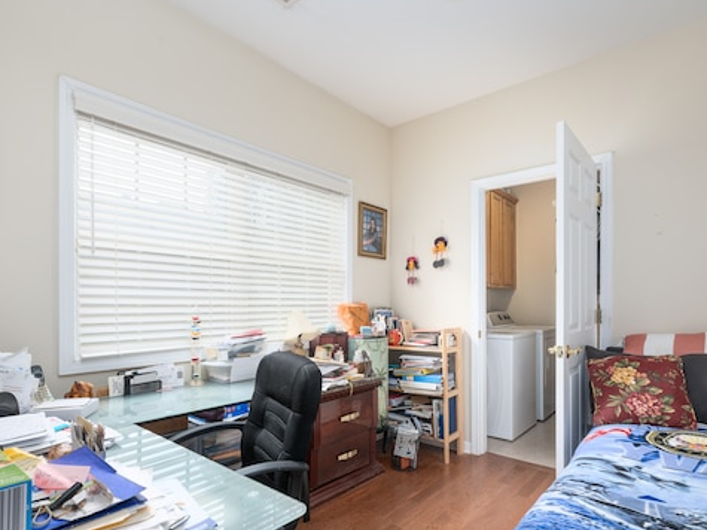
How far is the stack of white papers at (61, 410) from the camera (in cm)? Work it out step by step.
Endpoints: (30, 411), (99, 408)
Actual size ≈ 25.6 cm
Apparent size = sqrt((99 - 30)^2 + (411 - 408)^2) = 69 px
Focal length ≈ 400 px
Distance from the camera = focal length * actual size / apparent size = 400 * 25.6 / 69 = 148.4 cm
